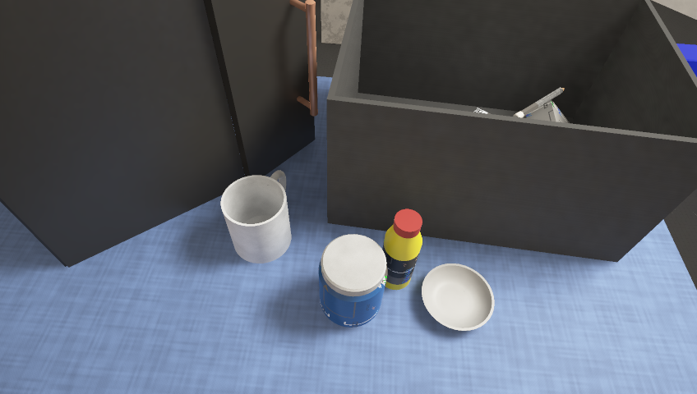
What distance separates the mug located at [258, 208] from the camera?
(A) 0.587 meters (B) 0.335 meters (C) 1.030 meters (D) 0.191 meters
(A)
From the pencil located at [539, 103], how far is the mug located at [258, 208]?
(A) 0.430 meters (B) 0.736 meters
(A)
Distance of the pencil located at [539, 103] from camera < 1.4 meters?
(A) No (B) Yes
(B)
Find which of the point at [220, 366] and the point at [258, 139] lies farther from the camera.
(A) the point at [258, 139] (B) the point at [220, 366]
(A)
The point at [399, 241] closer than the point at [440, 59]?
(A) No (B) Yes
(B)
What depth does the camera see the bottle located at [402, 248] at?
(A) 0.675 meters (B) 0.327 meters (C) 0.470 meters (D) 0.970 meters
(C)
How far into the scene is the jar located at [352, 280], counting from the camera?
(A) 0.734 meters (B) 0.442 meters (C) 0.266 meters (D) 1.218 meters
(B)
